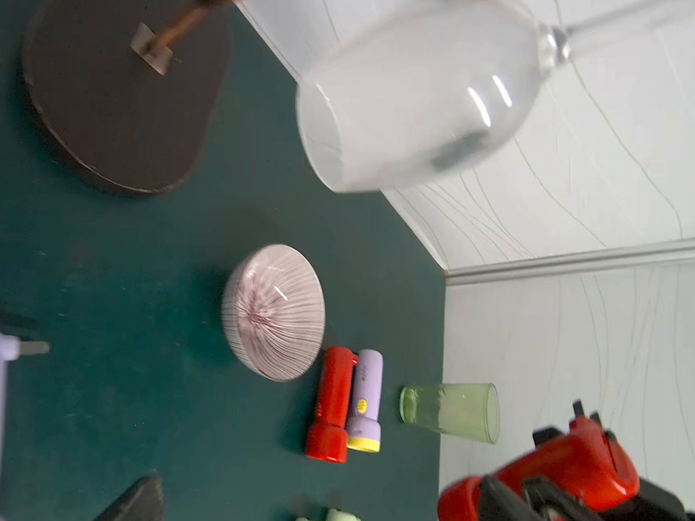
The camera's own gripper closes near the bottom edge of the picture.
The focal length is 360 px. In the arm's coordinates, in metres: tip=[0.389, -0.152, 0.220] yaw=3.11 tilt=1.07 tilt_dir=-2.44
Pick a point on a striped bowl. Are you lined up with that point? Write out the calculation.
Striped bowl: at (271, 307)
Where the gripper would land if lowered vertically: (45, 422)
Error right in the picture ≈ 0.172 m
Error up in the picture ≈ 0.083 m
Picture right, in the arm's axes = (cos(yaw), sin(yaw)) = (cos(3.11), sin(3.11)) = (-1.000, 0.032)
Picture up, in the arm's axes = (-sin(yaw), cos(yaw)) = (-0.032, -1.000)
Move = error right · picture right + error up · picture up = 0.172 · (-1.000, 0.032) + 0.083 · (-0.032, -1.000) = (-0.175, -0.077) m
Goal = tip + move = (0.389, -0.152) + (-0.175, -0.077) = (0.214, -0.229) m
Length of the move = √((-0.175)² + (-0.077)²) = 0.191 m
Lined up (within 0.02 m)? 0.191 ≥ 0.02, so no
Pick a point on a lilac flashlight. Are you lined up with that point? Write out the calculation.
Lilac flashlight: at (363, 411)
Where the gripper would land if lowered vertically: (45, 422)
Error right in the picture ≈ 0.328 m
Error up in the picture ≈ -0.026 m, ignoring height (the point only appears above the landing spot because of the viewpoint)
Picture right, in the arm's axes = (cos(yaw), sin(yaw)) = (cos(3.11), sin(3.11)) = (-1.000, 0.032)
Picture up, in the arm's axes = (-sin(yaw), cos(yaw)) = (-0.032, -1.000)
Move = error right · picture right + error up · picture up = 0.328 · (-1.000, 0.032) + (-0.026) · (-0.032, -1.000) = (-0.327, 0.036) m
Goal = tip + move = (0.389, -0.152) + (-0.327, 0.036) = (0.062, -0.116) m
Length of the move = √((-0.327)² + 0.036²) = 0.329 m
Lined up (within 0.02 m)? 0.329 ≥ 0.02, so no
